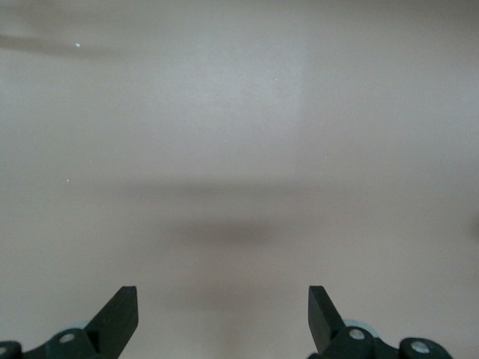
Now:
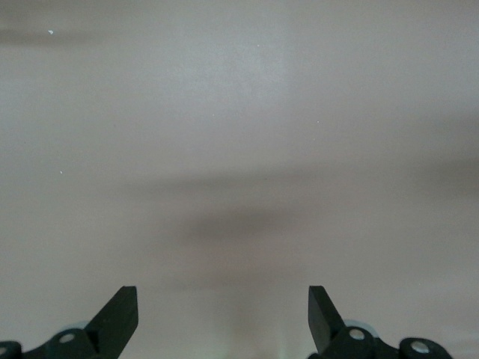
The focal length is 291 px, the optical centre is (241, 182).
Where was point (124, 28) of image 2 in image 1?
[149, 49]
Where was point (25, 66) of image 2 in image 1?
[48, 75]
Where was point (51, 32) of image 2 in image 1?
[77, 45]
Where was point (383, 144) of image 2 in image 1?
[385, 185]
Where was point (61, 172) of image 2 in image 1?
[68, 180]
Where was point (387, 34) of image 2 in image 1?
[398, 83]
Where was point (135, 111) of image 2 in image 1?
[149, 128]
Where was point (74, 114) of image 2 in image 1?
[89, 125]
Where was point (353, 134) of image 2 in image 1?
[358, 172]
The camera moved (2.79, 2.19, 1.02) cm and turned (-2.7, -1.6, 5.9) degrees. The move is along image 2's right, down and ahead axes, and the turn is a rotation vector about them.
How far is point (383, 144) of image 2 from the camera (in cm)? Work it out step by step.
In image 1: (385, 185)
Lens distortion: small
Without the rotation = (385, 185) rotated by (2.7, 1.6, -5.9) degrees = (394, 156)
Shift in y = 156 - 144 = 12 px
Pixels from centre = 156 - 182 = -26 px
Depth = (focal length * move down - pixels from centre * move ahead) / shift = (291 * 2.19 - (-26) * 1.02) / 12 = (637.29 - (-26.52)) / 12 = 663.81 / 12 = 55.3 cm
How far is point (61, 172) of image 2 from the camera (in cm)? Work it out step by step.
In image 1: (68, 180)
Lens distortion: small
Without the rotation = (68, 180) rotated by (2.7, 1.6, -5.9) degrees = (79, 184)
Shift in x = 79 - 61 = 18 px
Pixels from centre = 79 - 241 = -162 px
Depth = (focal length * move right - pixels from centre * move ahead) / shift = (291 * 2.79 - (-162) * 1.02) / 18 = (811.89 - (-165.24)) / 18 = 977.13 / 18 = 54.3 cm
